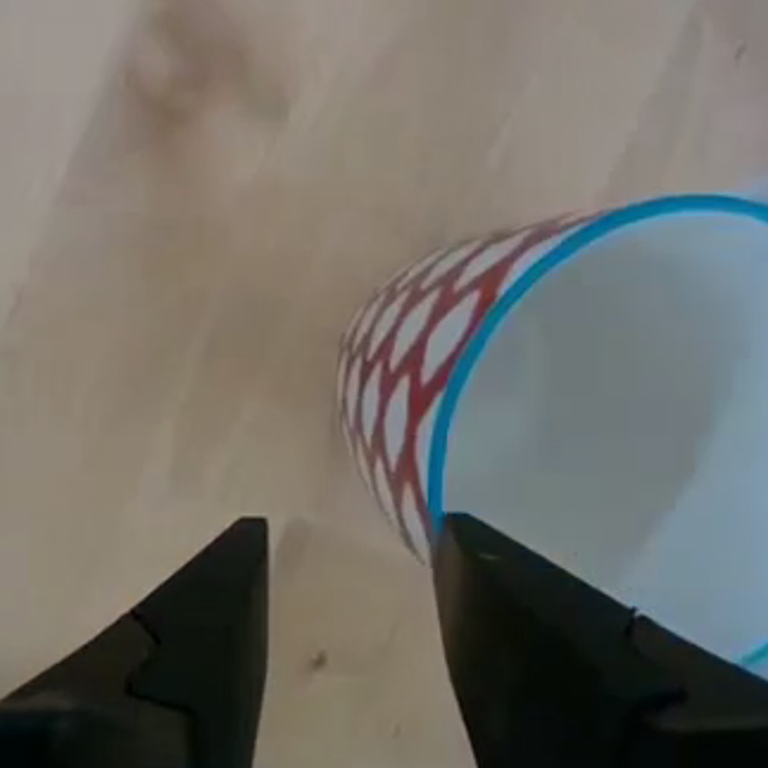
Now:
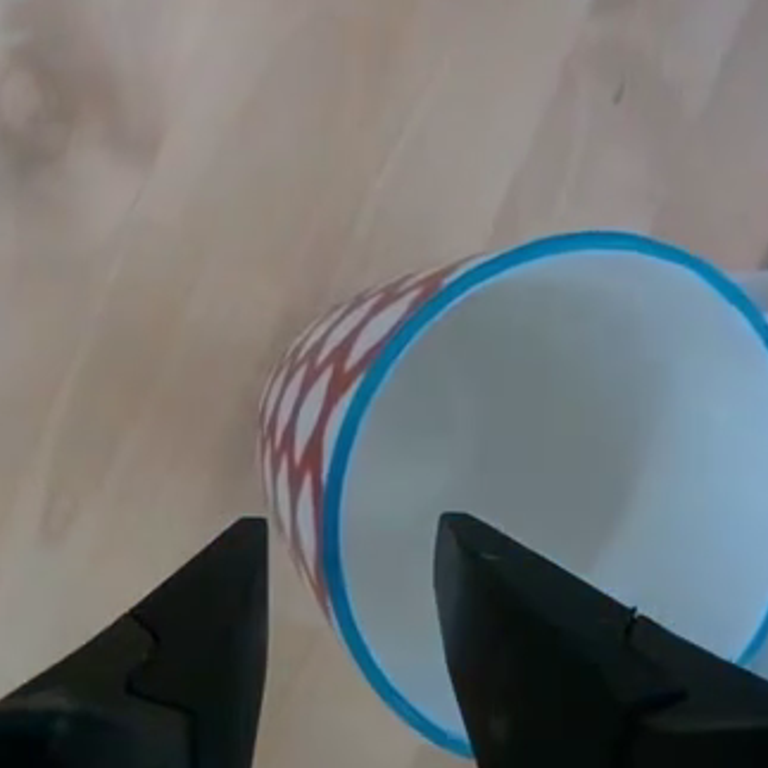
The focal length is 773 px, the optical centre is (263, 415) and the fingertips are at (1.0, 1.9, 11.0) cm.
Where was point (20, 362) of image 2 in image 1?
[153, 315]
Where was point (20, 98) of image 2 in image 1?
[156, 67]
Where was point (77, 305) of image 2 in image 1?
[208, 260]
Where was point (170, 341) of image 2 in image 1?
[295, 292]
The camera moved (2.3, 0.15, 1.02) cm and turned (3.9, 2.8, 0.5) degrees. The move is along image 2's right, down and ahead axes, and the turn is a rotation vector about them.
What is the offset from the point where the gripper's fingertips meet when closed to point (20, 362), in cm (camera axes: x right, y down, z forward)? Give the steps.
Match in image 1: (153, 315)
Lens distortion: small
Corrected for the turn = (153, 315) rotated by (-3.9, -2.8, -0.5) degrees = (114, 369)
Disparity in x = 114 - 20 = 94 px
Pixels from centre = 114 - 263 = -149 px
Depth = (focal length × move right - pixels from centre × move ahead) / disparity = (773 × 2.3 - (-149) × 1.02) / 94 = (1777.9 - (-151.98)) / 94 = 1929.88 / 94 = 20.5 cm
Right of the camera = (x - centre x) × depth / focal length = (20 - 263) × 20.5 / 773 = -6.4 cm
Down from the camera = (y - centre y) × depth / focal length = (362 - 415) × 20.5 / 773 = -1.4 cm
From the fingertips = (right, down, depth) - fingertips = (-6.4, -1.4, 20.5) - (1.0, 1.9, 11.0) = (-7.4, -3.3, 9.5) cm
Would closing now pinch that exact spot? no
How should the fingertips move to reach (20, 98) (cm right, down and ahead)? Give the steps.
Match in image 1: (156, 67)
Lens distortion: small
Corrected for the turn = (156, 67) rotated by (-3.9, -2.8, -0.5) degrees = (118, 127)
Disparity in x = 118 - 20 = 98 px
Pixels from centre = 118 - 263 = -145 px
Depth = (focal length × move right - pixels from centre × move ahead) / disparity = (773 × 2.3 - (-145) × 1.02) / 98 = (1777.9 - (-147.9)) / 98 = 1925.8 / 98 = 19.7 cm
Right of the camera = (x - centre x) × depth / focal length = (20 - 263) × 19.7 / 773 = -6.2 cm
Down from the camera = (y - centre y) × depth / focal length = (98 - 415) × 19.7 / 773 = -8.1 cm
From the fingertips = (right, down, depth) - fingertips = (-6.2, -8.1, 19.7) - (1.0, 1.9, 11.0) = (-7.2, -10.0, 8.7) cm
Would closing now pinch that exact spot? no
